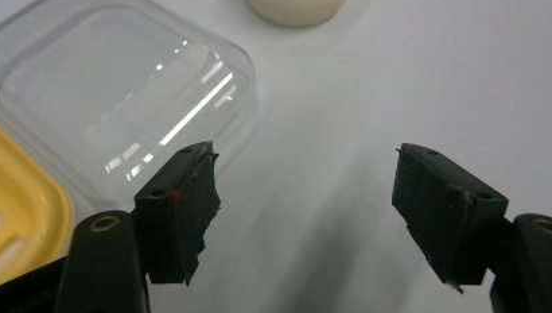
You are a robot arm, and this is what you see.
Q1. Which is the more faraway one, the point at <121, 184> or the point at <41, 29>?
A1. The point at <41, 29>

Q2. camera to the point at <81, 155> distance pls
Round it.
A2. Around 0.15 m

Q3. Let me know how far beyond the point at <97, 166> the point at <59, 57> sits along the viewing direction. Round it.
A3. Around 0.03 m

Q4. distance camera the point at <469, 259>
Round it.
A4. Around 0.07 m

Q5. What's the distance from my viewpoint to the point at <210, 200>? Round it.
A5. Around 0.09 m

